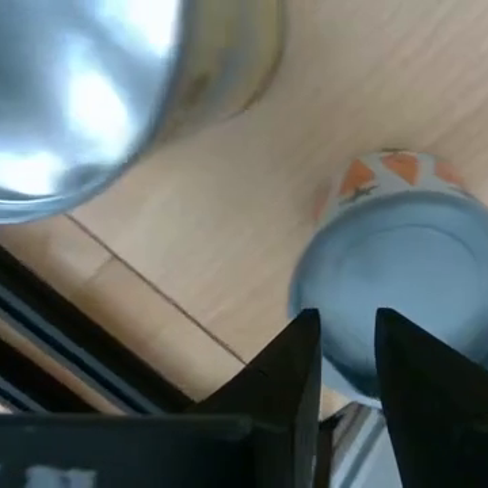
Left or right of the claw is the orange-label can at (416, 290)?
right

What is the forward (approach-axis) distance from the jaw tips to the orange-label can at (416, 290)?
0.013 m

